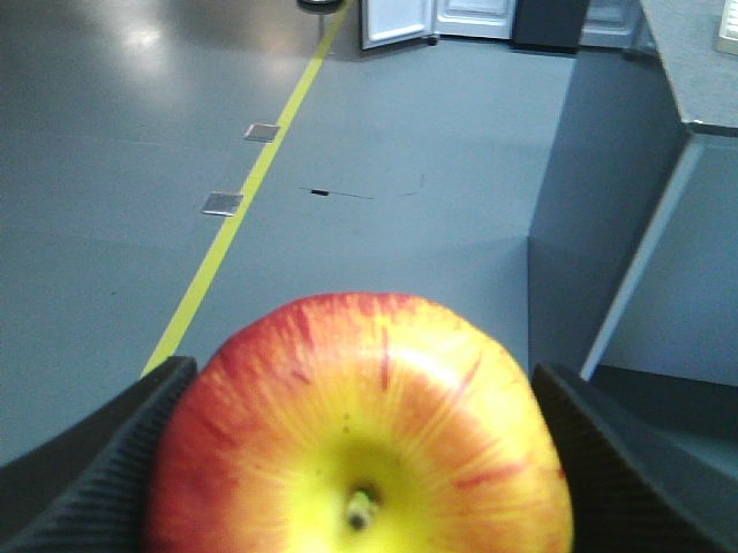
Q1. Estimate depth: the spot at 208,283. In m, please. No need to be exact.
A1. 1.73 metres

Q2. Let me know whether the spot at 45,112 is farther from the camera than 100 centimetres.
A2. Yes

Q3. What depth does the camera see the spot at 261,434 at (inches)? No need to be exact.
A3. 3 inches

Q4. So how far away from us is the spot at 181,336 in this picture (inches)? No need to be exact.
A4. 63 inches

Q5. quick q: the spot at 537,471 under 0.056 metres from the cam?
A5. No

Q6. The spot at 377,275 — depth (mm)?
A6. 1740 millimetres

